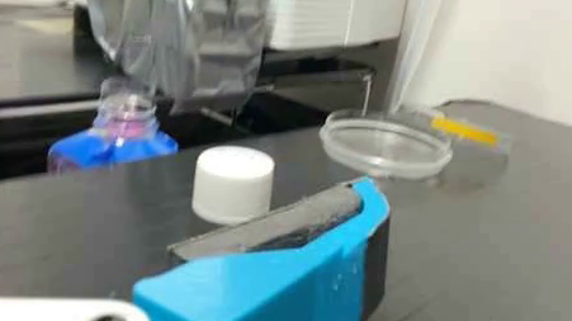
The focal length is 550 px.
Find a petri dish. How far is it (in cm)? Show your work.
Position in the image: (376, 144)
Endpoints: (323, 140), (452, 150)
Size in the image = √((452 - 323)² + (150 - 140)²) = 129 px
Real size ≈ 9.1 cm
Depth = focal length · real size / size in the image = 550 · 9.1 / 129 = 38.8 cm
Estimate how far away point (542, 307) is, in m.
0.24
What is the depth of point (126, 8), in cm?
50.5
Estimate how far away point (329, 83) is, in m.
0.69
